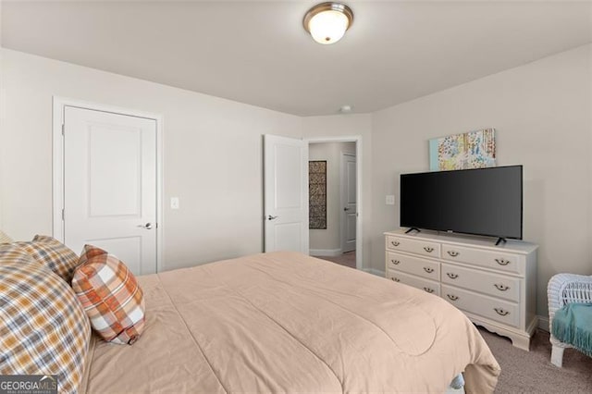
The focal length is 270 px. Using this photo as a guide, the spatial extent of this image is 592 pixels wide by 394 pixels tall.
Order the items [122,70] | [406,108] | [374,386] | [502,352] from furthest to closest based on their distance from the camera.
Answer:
[406,108] → [122,70] → [502,352] → [374,386]

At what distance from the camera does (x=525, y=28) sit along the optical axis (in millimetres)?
1924

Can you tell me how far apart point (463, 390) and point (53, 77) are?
3693 mm

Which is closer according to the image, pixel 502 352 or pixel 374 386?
pixel 374 386

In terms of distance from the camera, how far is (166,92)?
291 centimetres

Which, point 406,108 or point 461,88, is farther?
point 406,108

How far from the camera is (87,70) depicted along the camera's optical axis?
8.12 ft

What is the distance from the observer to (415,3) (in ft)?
5.46

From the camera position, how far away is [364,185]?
155 inches

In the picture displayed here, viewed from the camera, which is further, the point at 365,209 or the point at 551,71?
the point at 365,209

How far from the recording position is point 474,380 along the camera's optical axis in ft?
4.58

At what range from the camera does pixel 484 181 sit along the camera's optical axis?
2518 millimetres

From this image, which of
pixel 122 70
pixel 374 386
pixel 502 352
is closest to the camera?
pixel 374 386

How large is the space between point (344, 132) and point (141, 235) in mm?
2907

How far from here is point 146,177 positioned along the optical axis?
2.78m

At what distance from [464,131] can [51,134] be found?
3.96 metres

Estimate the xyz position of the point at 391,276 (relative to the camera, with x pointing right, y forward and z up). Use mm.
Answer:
(1086, 3082, -897)

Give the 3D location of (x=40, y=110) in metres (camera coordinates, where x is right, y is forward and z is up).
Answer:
(-2.14, 2.28, 0.72)

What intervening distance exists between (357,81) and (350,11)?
1147 millimetres

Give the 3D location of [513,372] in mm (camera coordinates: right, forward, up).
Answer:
(1489, 1857, -1198)

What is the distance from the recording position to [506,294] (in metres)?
2.22

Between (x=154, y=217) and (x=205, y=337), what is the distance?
212 centimetres

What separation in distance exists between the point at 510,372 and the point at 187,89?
376cm
